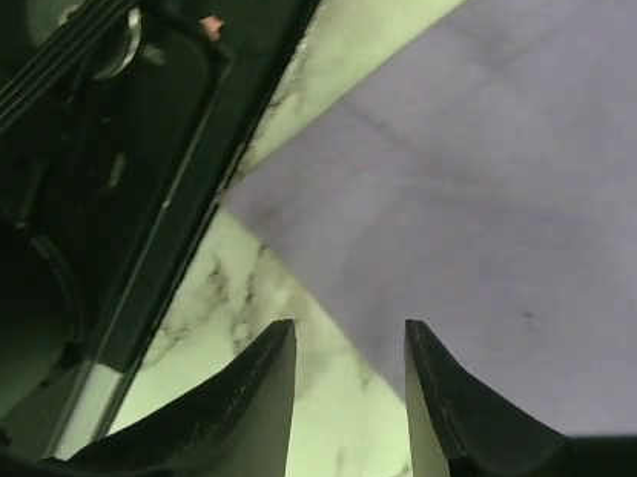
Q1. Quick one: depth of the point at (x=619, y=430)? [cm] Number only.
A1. 17.6

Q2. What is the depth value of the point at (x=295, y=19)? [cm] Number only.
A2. 15.9

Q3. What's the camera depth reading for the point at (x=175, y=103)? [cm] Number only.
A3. 17.0

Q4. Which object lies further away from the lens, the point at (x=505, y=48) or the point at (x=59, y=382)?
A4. point at (x=59, y=382)

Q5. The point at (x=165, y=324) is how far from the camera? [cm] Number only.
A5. 19.7

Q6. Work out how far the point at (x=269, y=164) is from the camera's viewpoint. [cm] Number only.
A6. 17.3

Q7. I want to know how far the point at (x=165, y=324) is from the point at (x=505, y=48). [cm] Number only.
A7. 13.1

